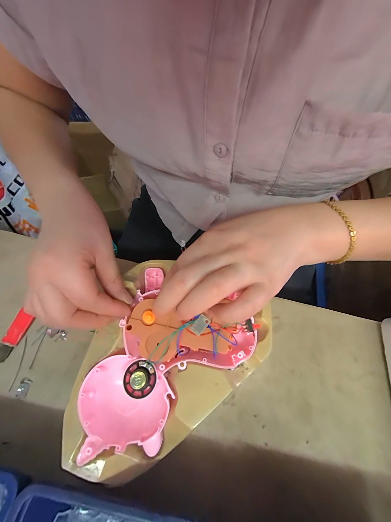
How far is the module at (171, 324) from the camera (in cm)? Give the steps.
Edge pixels: (137, 303), (226, 354)
True size ≈ 8.5 cm
Size in pixels = √((226 − 137)² + (354 − 303)²) = 103 px
Focal length ≈ 200 px
Depth = focal length × true size / size in pixels = 200 × 8.5 / 103 = 16.5 cm
